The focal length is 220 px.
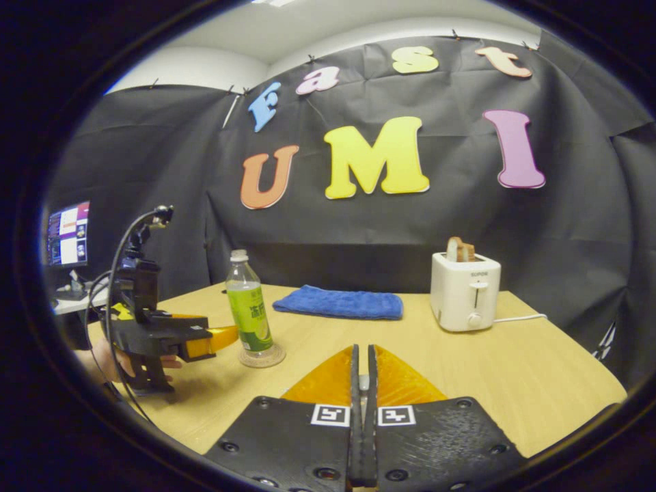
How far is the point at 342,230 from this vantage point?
2.382 ft

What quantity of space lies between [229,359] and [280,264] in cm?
54.6

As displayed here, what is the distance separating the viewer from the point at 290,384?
10.46 inches

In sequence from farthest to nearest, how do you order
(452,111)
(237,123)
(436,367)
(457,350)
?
(237,123)
(452,111)
(457,350)
(436,367)

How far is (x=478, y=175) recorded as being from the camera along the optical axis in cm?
48.8

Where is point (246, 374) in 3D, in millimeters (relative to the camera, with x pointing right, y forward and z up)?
(-148, 286, -234)

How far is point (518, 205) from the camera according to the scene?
43.5 centimetres

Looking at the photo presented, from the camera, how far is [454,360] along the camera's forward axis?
10.87 inches

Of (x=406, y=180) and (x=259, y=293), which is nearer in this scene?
(x=259, y=293)

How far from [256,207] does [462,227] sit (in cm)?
79.4

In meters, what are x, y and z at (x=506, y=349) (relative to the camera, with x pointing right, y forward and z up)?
(0.312, 0.251, -0.217)

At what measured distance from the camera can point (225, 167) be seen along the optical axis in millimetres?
993

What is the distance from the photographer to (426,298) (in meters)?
0.602

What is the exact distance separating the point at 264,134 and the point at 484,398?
125.5cm

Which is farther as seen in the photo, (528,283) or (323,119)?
(323,119)

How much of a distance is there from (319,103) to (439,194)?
69.0 cm

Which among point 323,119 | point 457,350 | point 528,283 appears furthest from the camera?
point 323,119

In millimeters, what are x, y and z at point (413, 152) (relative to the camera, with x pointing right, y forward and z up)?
(256, 596, 340)

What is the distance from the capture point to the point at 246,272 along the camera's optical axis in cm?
33.9

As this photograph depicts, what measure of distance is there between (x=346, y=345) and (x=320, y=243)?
44.4 cm

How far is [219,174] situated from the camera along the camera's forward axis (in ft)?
3.303

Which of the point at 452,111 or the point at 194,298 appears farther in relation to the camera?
the point at 194,298

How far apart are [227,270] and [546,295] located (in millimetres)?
1340
